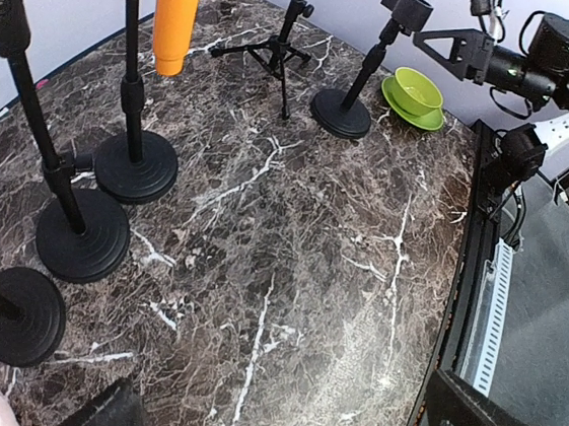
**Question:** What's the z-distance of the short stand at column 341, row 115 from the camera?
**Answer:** 56.1 cm

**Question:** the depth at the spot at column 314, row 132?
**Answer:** 54.1 cm

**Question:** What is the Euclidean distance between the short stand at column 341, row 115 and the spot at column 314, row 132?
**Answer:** 6.2 cm

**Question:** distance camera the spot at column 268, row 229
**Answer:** 43.2 cm

